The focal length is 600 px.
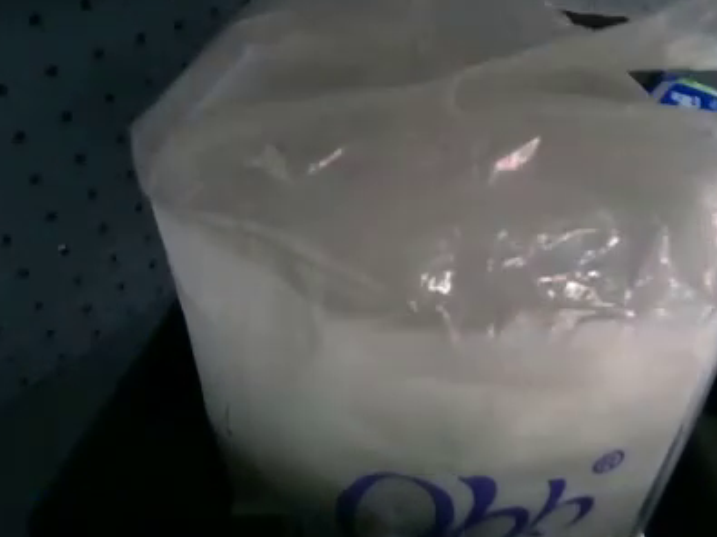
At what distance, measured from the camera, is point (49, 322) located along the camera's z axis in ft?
1.208

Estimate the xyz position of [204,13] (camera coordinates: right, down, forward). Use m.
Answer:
(-0.091, -0.151, 0.354)

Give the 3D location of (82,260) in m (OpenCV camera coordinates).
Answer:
(-0.167, -0.005, 0.368)

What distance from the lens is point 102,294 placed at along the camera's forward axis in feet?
1.283

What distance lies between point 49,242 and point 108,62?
0.347 feet

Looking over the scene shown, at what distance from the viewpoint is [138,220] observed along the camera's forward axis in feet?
1.278

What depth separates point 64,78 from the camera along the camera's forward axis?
306 mm

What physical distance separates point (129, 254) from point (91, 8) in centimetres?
15.5

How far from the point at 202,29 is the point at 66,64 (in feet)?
0.285

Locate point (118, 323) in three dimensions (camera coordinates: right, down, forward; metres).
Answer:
(-0.163, 0.038, 0.414)

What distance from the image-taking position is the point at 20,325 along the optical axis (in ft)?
1.159

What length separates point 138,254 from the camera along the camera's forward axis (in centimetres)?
40.3

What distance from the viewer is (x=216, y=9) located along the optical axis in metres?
0.360

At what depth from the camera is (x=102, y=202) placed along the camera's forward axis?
360 mm

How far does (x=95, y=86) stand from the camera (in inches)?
12.65

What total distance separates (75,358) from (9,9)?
21.7 cm
